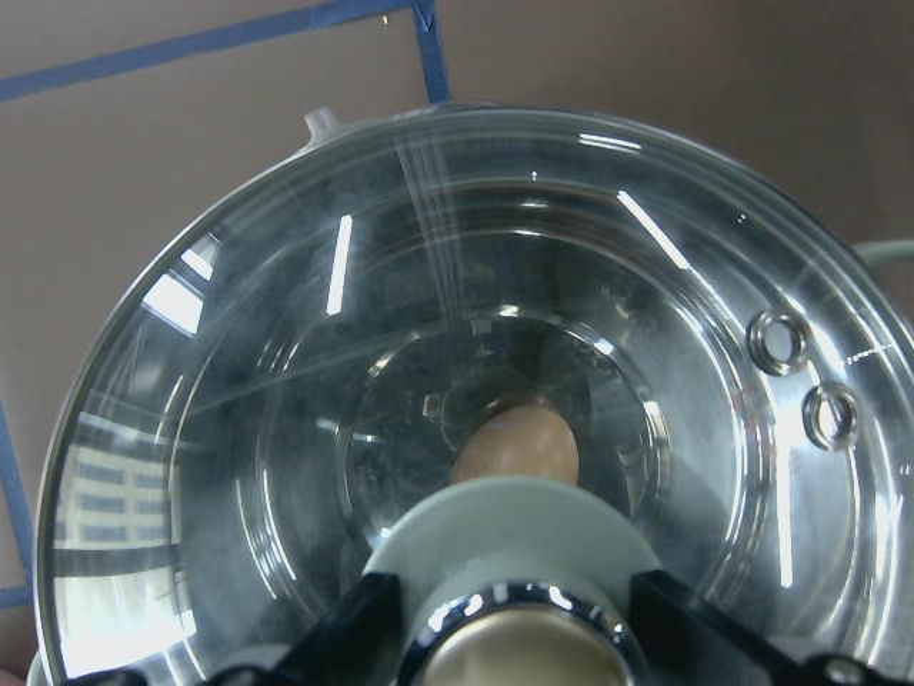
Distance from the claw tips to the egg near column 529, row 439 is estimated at 3.2 in.
